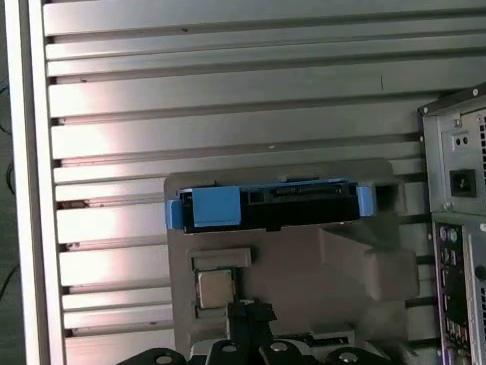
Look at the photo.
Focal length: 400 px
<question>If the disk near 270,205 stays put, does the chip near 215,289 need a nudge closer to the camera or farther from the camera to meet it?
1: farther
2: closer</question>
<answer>2: closer</answer>
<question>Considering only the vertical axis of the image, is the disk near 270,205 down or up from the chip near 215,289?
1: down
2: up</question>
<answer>2: up</answer>
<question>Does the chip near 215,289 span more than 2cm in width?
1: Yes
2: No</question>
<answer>1: Yes</answer>
